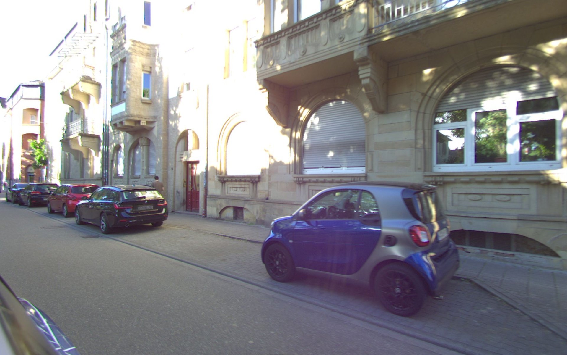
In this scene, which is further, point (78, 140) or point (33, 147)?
point (33, 147)

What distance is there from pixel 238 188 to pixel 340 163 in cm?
437

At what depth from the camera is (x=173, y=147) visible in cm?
1395

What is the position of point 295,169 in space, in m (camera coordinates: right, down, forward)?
(0.48, -0.21, 8.75)

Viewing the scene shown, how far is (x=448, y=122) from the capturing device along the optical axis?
6.33 meters

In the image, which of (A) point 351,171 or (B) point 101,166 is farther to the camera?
(B) point 101,166

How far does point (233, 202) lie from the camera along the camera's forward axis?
35.7 ft

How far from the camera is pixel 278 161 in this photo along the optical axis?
912cm

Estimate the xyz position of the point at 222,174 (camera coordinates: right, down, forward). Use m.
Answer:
(-2.24, -0.07, 11.66)

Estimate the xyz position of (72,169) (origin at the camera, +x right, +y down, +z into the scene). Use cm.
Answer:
(-1689, -54, 2403)

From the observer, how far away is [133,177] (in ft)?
53.5

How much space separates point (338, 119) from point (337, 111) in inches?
9.0

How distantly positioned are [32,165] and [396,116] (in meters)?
51.9

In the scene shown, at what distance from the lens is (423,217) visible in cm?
346

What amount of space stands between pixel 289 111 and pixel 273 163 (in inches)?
63.8

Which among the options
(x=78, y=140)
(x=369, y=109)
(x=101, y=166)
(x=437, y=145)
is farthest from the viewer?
(x=78, y=140)

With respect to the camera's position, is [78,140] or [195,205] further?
[78,140]

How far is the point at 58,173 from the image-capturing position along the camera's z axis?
93.8 ft

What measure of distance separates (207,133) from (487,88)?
31.0ft

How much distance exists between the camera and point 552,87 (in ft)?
17.1

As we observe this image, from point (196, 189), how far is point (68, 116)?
2012 cm

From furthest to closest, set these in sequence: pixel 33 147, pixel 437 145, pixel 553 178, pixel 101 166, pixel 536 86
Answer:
pixel 33 147, pixel 101 166, pixel 437 145, pixel 536 86, pixel 553 178

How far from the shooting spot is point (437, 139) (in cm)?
651
